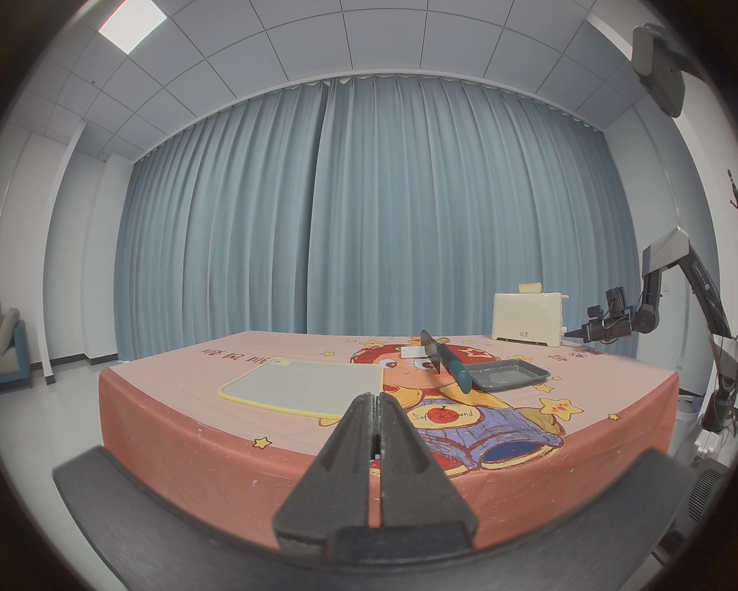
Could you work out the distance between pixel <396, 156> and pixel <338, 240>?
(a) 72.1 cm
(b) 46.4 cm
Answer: a
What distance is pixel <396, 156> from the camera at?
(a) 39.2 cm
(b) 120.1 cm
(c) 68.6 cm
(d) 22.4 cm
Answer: b
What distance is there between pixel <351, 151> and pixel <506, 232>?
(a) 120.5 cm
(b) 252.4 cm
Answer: a
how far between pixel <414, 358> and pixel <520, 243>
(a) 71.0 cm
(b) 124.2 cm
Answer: b
